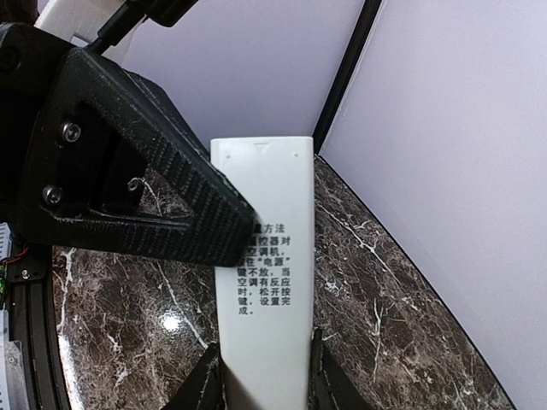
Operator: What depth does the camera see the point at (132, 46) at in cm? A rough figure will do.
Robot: 47 cm
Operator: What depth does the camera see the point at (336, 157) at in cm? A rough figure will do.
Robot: 84 cm
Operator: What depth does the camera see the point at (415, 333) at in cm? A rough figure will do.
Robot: 47 cm
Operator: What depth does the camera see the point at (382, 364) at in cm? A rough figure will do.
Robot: 41 cm
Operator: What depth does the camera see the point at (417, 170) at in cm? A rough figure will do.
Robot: 61 cm
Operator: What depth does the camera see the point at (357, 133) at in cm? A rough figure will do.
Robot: 76 cm
